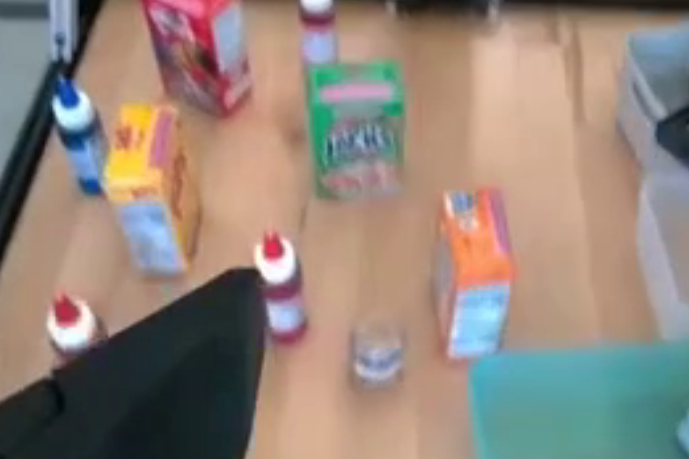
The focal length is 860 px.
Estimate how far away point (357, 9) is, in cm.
89.5
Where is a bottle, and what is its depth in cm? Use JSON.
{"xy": [69, 104], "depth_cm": 65.5}
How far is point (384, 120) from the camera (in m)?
0.66
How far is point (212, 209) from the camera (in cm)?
72.0
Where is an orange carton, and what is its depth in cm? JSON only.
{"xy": [146, 172], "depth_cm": 58.4}
